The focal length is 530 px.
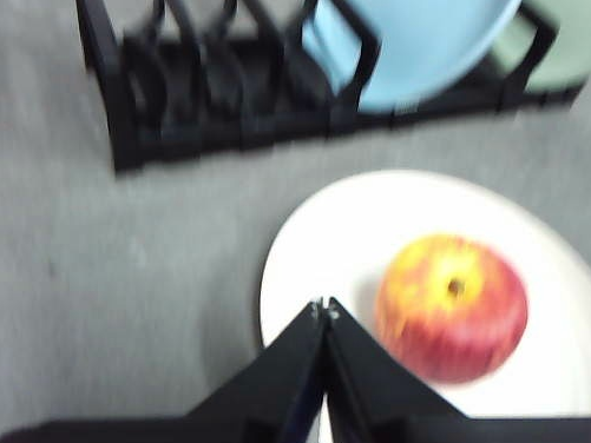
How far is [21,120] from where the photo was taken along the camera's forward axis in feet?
1.170

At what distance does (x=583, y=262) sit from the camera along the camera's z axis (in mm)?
357

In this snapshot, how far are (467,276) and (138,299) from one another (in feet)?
0.552

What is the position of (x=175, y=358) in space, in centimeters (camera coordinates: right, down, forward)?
(-5.9, 6.7, 26.9)

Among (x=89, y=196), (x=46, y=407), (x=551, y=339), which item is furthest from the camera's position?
(x=89, y=196)

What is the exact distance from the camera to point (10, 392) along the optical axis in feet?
0.813

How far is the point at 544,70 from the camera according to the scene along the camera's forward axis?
17.16 inches

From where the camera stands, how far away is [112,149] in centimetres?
32.9

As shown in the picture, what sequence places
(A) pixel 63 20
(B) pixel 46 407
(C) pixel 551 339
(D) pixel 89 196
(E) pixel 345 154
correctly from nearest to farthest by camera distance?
(B) pixel 46 407 → (C) pixel 551 339 → (D) pixel 89 196 → (E) pixel 345 154 → (A) pixel 63 20

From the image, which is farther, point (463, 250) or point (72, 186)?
point (72, 186)

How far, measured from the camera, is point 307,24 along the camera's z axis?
0.431m

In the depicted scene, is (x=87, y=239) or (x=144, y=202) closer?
(x=87, y=239)

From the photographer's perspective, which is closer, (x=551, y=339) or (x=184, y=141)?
(x=551, y=339)

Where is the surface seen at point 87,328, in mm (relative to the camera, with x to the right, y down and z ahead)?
(-102, 52, 272)

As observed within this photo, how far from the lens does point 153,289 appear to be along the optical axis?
29.3 cm

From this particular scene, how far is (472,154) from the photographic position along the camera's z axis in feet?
1.353

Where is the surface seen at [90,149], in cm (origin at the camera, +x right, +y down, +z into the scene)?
(-13.1, -4.7, 35.1)

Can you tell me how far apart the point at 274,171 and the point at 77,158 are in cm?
12.4

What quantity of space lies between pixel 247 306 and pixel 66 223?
4.45 inches

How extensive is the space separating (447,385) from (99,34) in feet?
0.855

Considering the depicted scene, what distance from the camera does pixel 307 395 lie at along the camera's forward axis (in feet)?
0.323

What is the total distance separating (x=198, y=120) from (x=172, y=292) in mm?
119

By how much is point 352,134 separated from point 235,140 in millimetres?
92
